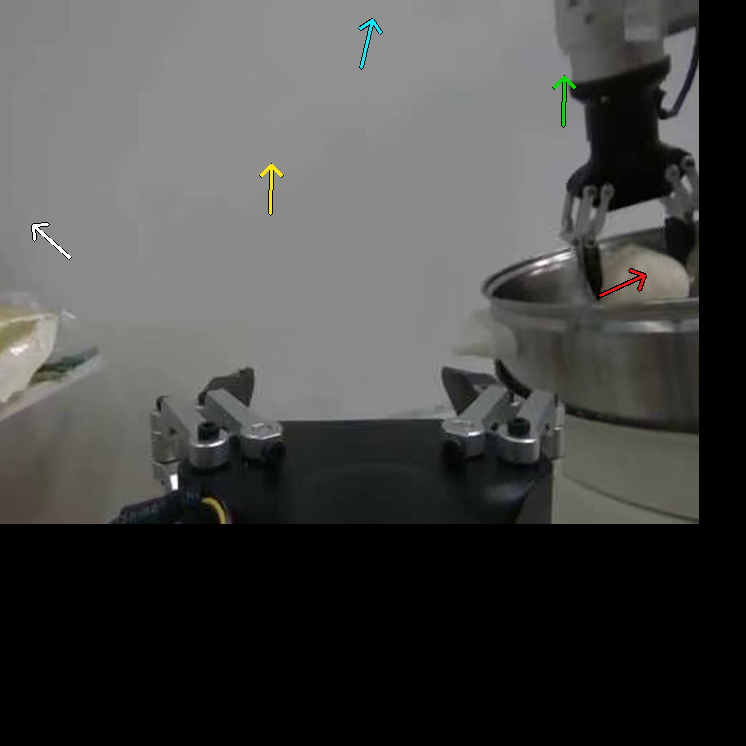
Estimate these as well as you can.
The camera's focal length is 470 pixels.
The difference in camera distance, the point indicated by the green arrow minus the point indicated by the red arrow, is 0.236 metres.
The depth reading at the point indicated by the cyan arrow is 0.648 metres.
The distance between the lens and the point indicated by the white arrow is 0.684 metres.
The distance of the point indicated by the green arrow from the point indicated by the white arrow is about 0.797 metres.
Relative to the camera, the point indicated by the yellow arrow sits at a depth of 0.671 metres.
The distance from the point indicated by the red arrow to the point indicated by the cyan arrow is 0.473 metres.
